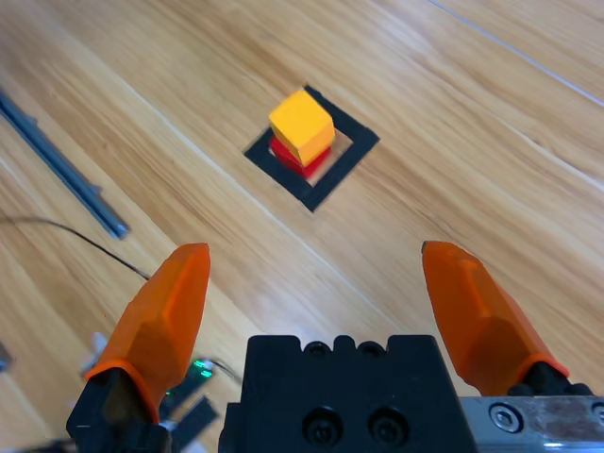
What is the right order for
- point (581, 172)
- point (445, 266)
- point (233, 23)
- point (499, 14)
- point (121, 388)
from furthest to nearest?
point (233, 23) > point (499, 14) > point (581, 172) > point (445, 266) > point (121, 388)

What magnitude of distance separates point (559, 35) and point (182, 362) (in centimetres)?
45.2

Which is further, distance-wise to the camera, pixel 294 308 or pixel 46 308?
pixel 46 308

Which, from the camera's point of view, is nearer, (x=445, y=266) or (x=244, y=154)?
(x=445, y=266)

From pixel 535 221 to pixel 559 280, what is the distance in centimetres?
5.6

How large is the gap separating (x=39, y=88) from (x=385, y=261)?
467 mm

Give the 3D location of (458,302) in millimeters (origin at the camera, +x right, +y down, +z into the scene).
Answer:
(49, 21, 115)

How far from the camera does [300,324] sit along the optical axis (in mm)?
353

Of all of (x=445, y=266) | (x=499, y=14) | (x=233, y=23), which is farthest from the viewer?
(x=233, y=23)

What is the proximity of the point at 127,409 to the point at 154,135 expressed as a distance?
38.7 centimetres

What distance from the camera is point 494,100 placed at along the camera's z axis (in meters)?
0.362

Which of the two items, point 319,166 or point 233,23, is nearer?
point 319,166

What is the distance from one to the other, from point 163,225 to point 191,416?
0.194 meters

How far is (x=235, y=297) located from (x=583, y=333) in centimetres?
31.3

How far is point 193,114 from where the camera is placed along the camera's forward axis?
413 mm

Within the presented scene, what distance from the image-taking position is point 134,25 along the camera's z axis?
1.476 feet

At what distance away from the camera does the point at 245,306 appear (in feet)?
1.195

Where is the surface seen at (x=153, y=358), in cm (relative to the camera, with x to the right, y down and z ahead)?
(-4.0, 3.3, 9.9)

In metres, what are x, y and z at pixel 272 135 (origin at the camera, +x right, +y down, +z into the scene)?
(-0.031, -0.105, 0.393)

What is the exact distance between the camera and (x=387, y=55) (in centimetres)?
38.9

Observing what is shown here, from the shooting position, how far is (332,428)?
6.6cm

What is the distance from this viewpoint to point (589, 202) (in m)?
0.331

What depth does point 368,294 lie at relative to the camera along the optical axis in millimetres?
348
